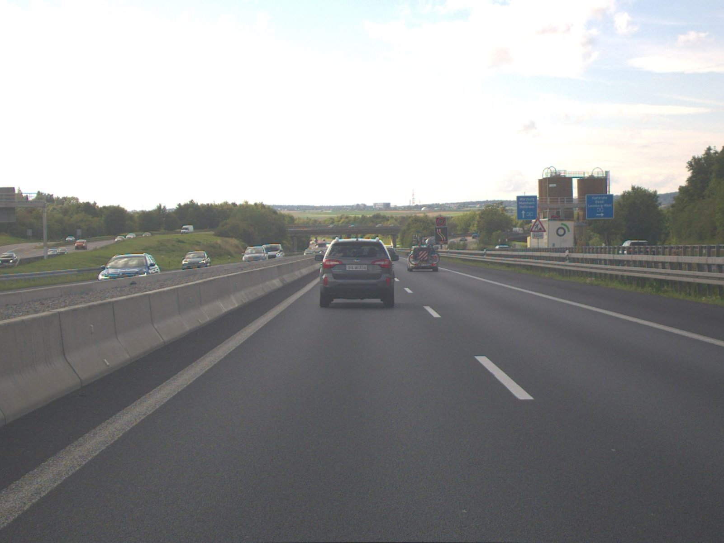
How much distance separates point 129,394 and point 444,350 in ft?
25.7

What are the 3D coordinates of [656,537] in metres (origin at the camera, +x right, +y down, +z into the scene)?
(1.55, 1.39, 8.16)

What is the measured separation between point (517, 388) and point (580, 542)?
8.71 meters

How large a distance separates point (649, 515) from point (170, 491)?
2960mm

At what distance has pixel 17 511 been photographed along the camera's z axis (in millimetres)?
8992

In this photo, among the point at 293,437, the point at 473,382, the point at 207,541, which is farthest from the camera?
the point at 473,382

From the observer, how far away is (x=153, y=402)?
594 inches

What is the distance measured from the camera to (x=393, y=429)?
1300cm

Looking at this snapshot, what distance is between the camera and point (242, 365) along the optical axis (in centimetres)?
1962

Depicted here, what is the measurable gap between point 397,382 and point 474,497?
791cm

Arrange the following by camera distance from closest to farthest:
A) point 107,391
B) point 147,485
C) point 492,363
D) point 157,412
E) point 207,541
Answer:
1. point 207,541
2. point 147,485
3. point 157,412
4. point 107,391
5. point 492,363

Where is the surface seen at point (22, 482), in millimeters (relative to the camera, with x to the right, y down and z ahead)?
(-2178, 1344, 9977)

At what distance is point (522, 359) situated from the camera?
67.7 feet

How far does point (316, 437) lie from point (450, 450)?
1.28 meters

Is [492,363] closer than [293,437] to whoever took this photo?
No

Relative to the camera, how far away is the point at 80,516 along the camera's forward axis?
882 centimetres

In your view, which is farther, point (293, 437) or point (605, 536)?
point (293, 437)

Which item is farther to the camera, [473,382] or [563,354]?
[563,354]

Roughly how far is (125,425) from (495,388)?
4937 mm

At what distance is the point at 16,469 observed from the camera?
10.6 metres

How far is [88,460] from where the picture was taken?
1110 centimetres

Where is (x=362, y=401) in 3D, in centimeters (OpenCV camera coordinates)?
(0, 128, 1536)

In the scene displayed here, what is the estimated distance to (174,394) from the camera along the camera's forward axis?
1590 centimetres
